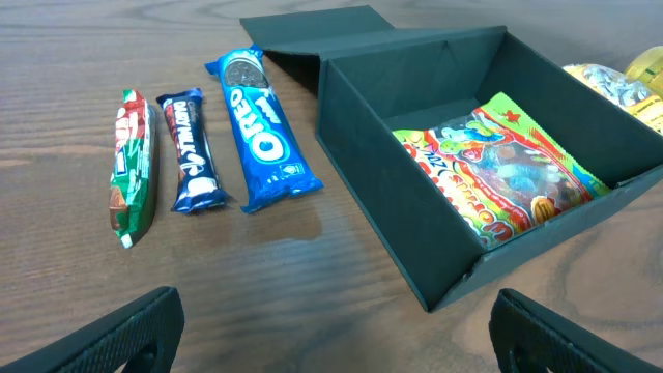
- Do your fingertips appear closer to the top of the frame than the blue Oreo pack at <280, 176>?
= no
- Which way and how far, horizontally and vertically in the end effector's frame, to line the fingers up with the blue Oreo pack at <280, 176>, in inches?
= left: 1.5 and down: 1.0
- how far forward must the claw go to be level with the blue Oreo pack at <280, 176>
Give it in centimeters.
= 14.6
